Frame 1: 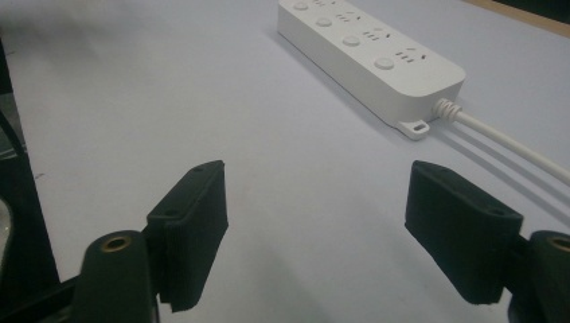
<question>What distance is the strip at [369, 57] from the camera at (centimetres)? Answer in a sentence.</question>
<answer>The estimated depth of the strip at [369, 57] from the camera is 23.4 cm.</answer>
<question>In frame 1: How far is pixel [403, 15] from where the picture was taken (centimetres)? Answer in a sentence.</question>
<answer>From the lens, pixel [403, 15] is about 36.1 cm away.</answer>
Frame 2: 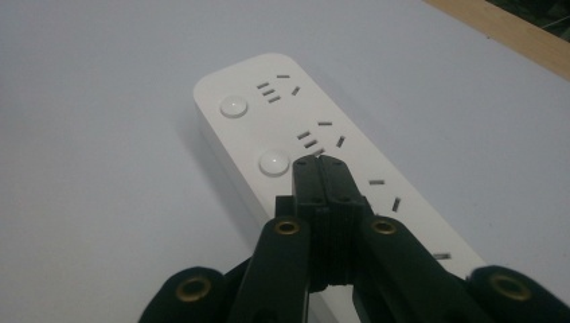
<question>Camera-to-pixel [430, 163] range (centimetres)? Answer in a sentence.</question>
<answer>In this image, the depth of pixel [430, 163] is roughly 18.6 cm.</answer>
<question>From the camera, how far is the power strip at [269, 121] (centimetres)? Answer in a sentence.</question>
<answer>The estimated depth of the power strip at [269, 121] from the camera is 15.7 cm.</answer>
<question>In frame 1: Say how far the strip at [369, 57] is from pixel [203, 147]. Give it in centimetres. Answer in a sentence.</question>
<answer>distance from the strip at [369, 57] to pixel [203, 147] is roughly 14.8 cm</answer>
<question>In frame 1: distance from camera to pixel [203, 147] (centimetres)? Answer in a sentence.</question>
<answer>The distance between the lens and pixel [203, 147] is 21.1 cm.</answer>
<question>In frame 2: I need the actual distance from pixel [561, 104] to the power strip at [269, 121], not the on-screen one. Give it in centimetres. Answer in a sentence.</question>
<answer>The 3D distance between pixel [561, 104] and the power strip at [269, 121] comes to 22.7 cm.</answer>
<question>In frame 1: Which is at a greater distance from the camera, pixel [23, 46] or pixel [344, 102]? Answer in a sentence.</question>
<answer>In terms of distance to the camera, between pixel [23, 46] and pixel [344, 102] the larger belongs to pixel [23, 46].</answer>
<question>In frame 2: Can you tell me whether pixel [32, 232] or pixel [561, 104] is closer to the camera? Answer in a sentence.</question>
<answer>Between pixel [32, 232] and pixel [561, 104], the one more in the foreground is pixel [32, 232].</answer>
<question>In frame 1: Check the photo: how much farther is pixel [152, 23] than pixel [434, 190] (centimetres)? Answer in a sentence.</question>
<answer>Pixel [152, 23] is more remote from the camera than pixel [434, 190] by 25.7 cm.</answer>
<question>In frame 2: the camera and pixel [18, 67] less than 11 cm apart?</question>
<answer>no</answer>
